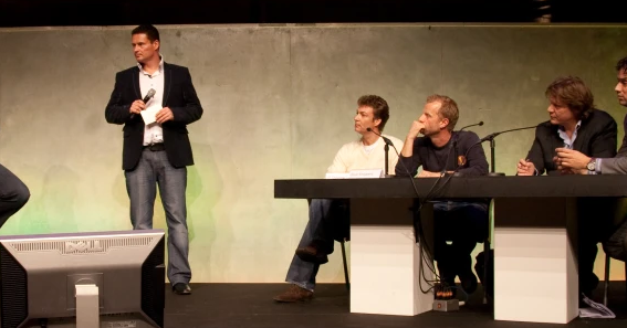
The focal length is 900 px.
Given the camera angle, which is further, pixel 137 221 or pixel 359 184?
pixel 137 221

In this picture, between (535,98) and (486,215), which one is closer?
(486,215)

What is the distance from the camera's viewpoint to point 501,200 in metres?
4.20

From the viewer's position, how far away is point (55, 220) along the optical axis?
5.93m

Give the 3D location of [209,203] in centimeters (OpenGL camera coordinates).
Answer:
(-69, -27, -599)

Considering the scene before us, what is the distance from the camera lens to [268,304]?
479 centimetres

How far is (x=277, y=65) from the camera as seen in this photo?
6.00 m

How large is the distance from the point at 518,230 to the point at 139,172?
2.21 m

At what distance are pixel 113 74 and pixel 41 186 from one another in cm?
89

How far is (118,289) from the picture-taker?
2704 millimetres

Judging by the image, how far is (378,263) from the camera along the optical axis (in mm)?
4368

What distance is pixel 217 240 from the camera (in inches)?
235

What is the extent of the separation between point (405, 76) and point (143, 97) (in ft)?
5.91

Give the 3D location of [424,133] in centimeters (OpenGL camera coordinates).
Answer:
(57, 16, -474)

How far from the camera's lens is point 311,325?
4.02 meters

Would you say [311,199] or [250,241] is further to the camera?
[250,241]

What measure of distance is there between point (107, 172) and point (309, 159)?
135 cm

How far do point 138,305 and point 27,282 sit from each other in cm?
34

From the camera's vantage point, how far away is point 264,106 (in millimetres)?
5999

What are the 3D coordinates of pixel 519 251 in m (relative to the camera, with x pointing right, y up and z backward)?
(0.93, -0.40, -4.18)

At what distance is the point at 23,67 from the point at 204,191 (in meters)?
1.47
